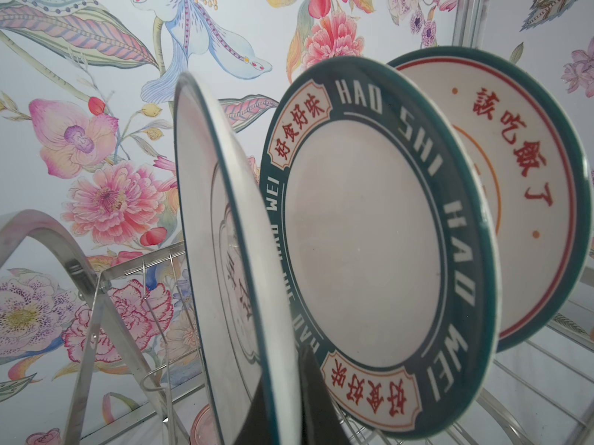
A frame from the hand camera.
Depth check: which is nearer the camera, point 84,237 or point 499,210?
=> point 499,210
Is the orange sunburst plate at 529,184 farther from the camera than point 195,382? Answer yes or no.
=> no
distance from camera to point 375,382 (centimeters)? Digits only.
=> 14.0
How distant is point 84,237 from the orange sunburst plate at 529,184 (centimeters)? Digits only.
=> 47.0
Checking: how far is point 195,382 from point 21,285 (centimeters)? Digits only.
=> 31.9
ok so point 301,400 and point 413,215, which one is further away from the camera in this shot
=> point 413,215
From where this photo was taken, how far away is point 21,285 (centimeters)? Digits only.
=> 32.6
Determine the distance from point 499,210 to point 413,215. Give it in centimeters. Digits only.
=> 7.5
